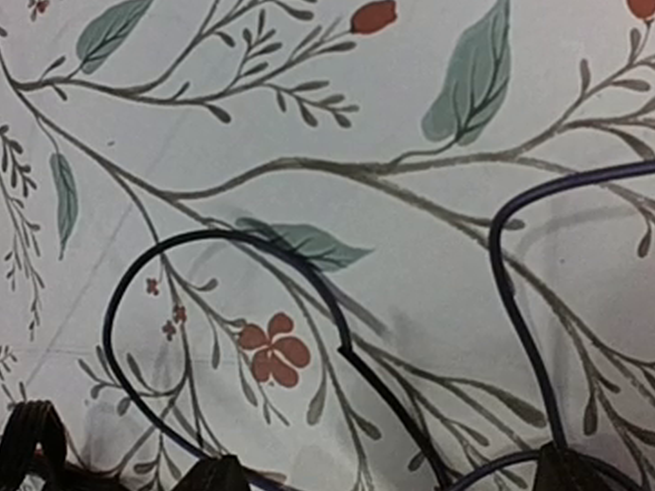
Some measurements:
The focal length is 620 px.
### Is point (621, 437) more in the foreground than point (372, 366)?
Yep.

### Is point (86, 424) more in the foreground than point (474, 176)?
Nope.

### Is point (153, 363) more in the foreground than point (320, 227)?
Nope.

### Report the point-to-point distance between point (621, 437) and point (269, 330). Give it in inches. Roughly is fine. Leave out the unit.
3

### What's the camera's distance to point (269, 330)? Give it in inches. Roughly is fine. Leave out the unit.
5

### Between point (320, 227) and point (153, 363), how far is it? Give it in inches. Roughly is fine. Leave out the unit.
2

